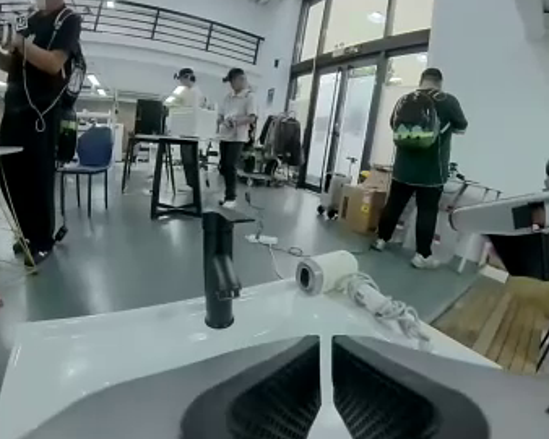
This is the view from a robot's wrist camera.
how far away is the black faucet at (221, 265) from the camera in this shot
Reply in plain English.
Answer:
The camera sees the black faucet at (221, 265) at a depth of 1.0 feet.
The hair dryer at (328, 273) or pixel (492, 17), which one's closer? Reply in plain English.
Answer:
Between pixel (492, 17) and the hair dryer at (328, 273), the one that comes first in depth is the hair dryer at (328, 273).
What's the distance from my viewpoint to pixel (468, 95)? Reply in plain English.
Answer:
The z-distance from the camera to pixel (468, 95) is 6.3 feet.
Tell me the distance from the viewpoint to pixel (273, 215). Reply in plain English.
Answer:
Measured from the camera, pixel (273, 215) is 9.0 feet away.
Depth to pixel (497, 325), please. Reply in plain English.
Answer:
Seen from the camera, pixel (497, 325) lies at a depth of 3.5 feet.
